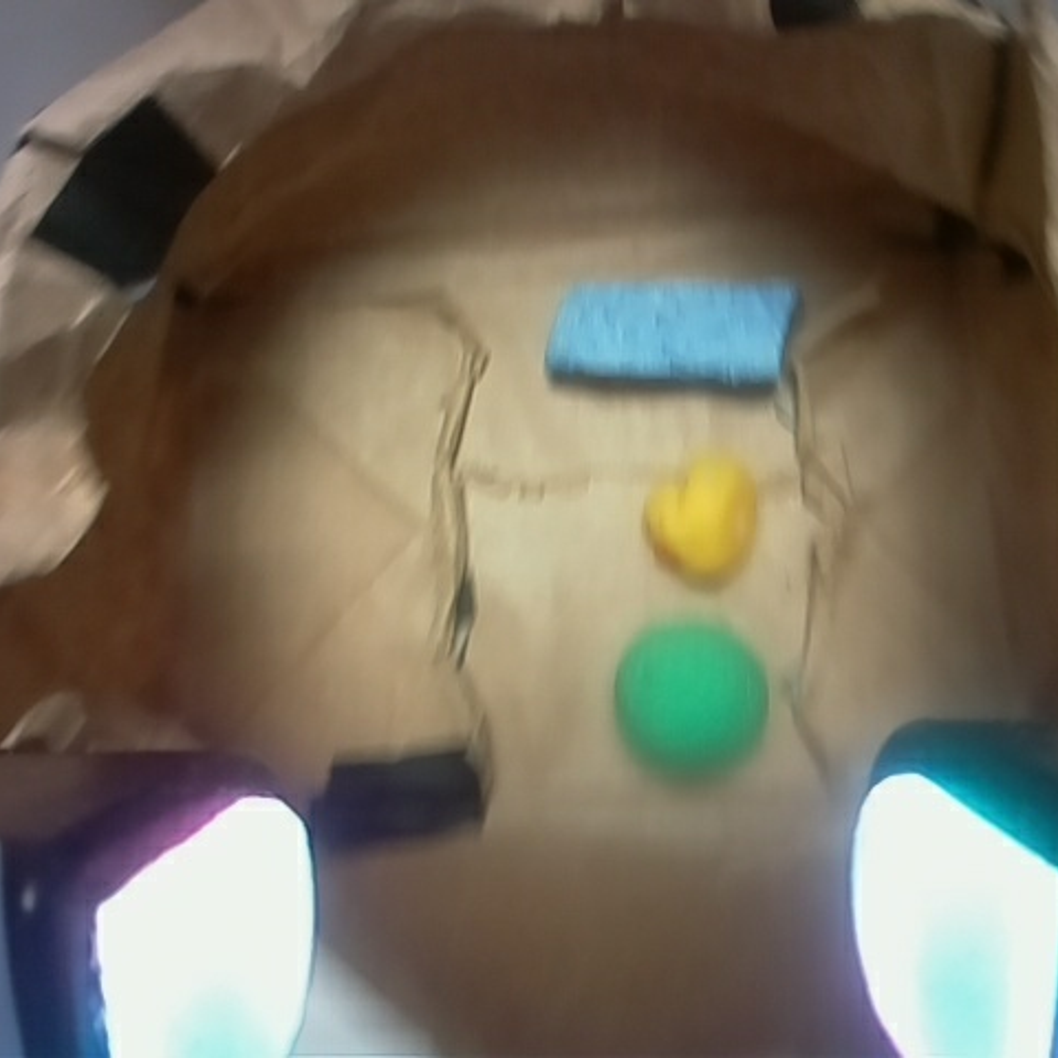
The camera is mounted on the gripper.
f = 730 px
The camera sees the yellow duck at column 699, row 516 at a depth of 20 cm.
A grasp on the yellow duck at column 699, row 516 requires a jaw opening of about 3 cm.
